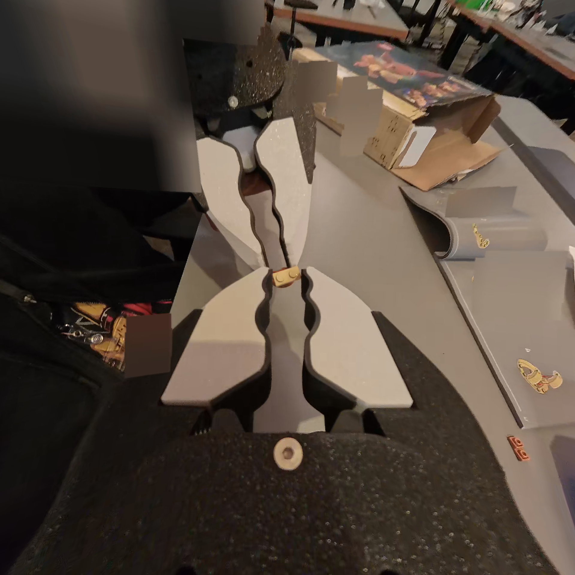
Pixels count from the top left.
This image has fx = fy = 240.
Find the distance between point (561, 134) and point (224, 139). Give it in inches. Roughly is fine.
33
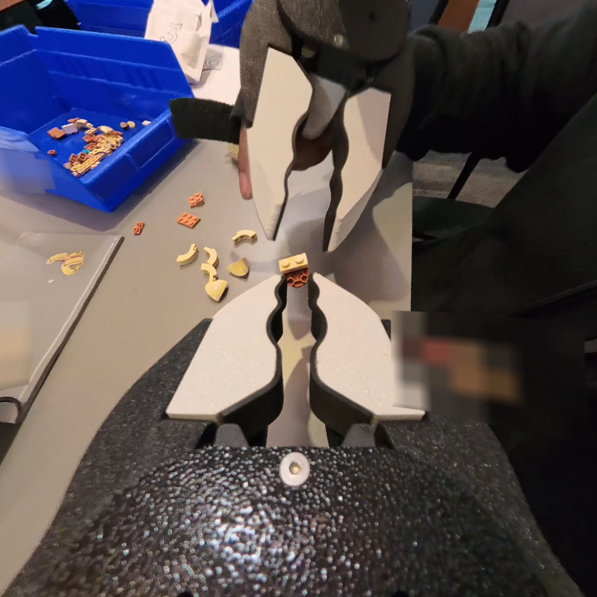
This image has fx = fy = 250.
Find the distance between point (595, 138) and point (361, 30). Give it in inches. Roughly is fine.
8
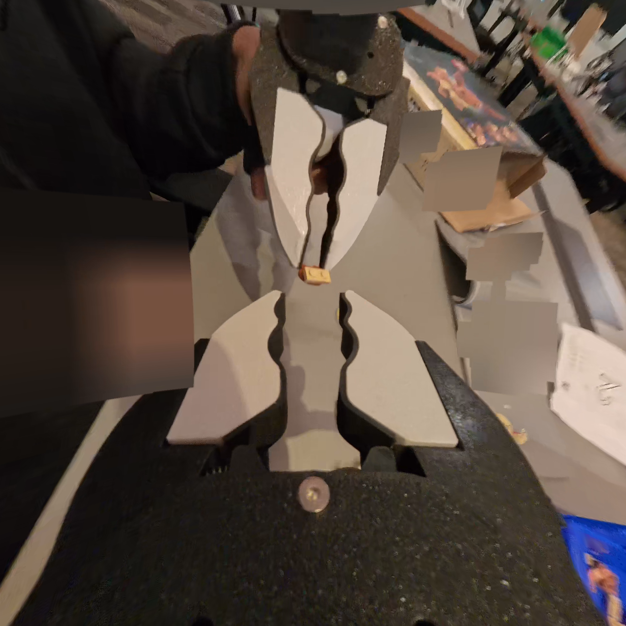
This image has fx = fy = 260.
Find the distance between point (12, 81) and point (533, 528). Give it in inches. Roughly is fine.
12
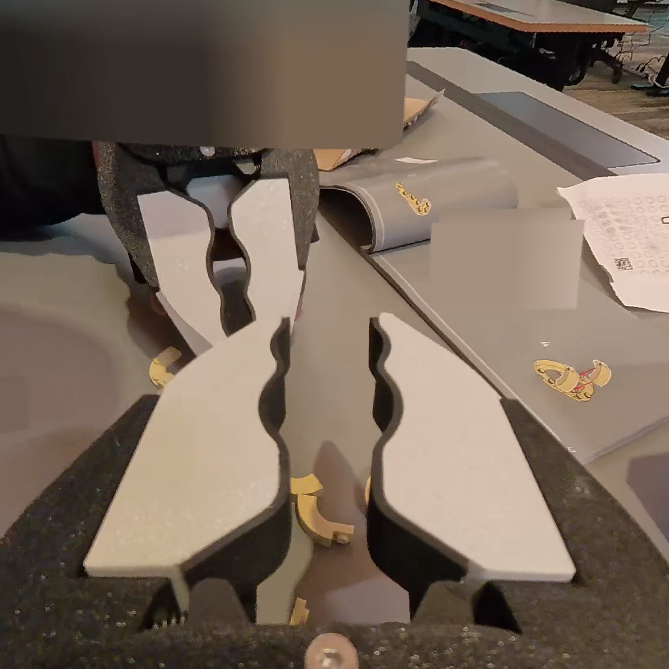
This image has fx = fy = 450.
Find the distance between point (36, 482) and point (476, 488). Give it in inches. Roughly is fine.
7
